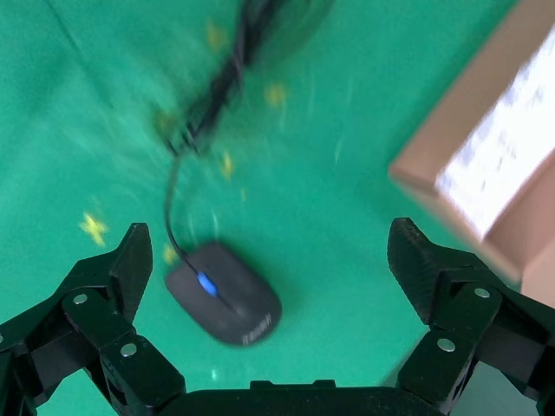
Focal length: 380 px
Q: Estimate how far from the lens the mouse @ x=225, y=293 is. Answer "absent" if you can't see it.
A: 29.7 centimetres
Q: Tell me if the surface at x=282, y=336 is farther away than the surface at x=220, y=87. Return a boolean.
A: True
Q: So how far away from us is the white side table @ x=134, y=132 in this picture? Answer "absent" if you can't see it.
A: absent
